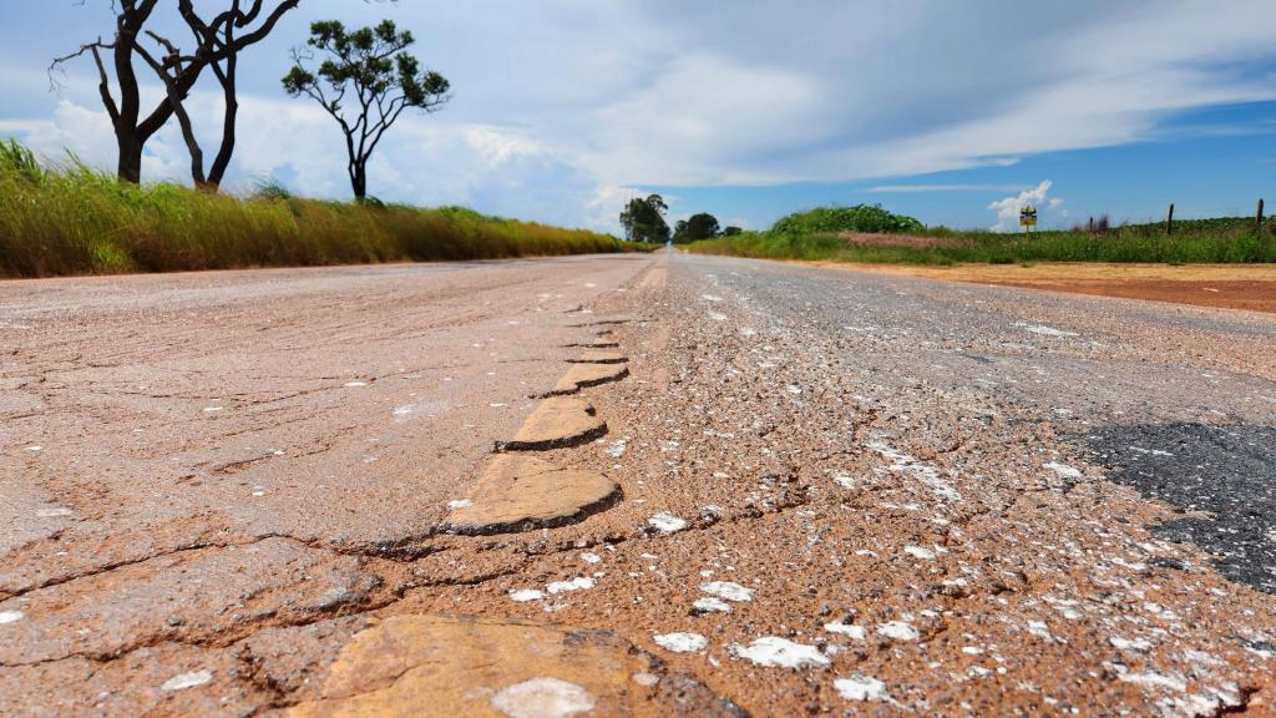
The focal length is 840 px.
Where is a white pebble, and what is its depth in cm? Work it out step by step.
Position in the image: (781, 653)
Edge pixels: (732, 648), (828, 658)
Apparent span = sqrt((828 - 732)^2 + (658 - 648)^2) = 97 px
Actual span: about 4.8 cm
Depth = focal length * actual span / apparent span = 840 * 4.8 / 97 = 41.6 cm
